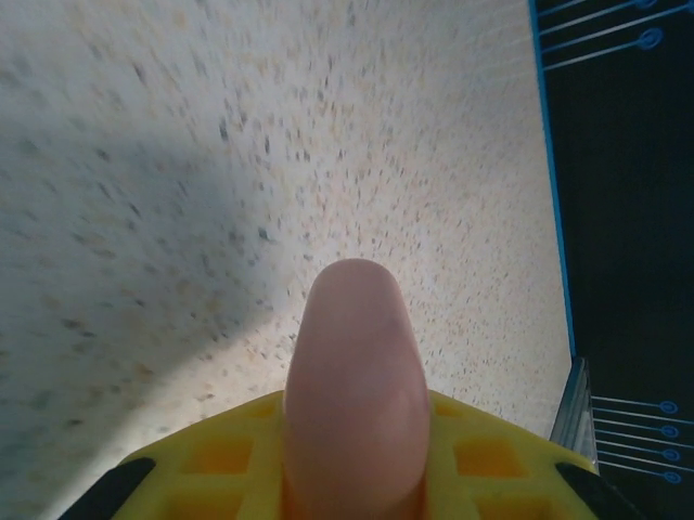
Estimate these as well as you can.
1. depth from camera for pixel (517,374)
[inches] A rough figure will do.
13in
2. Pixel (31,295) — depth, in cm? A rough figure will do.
8cm
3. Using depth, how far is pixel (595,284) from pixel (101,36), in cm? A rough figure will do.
56cm
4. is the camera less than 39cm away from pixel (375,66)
Yes
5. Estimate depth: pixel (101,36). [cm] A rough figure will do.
9cm
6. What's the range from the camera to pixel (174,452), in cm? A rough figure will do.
6cm
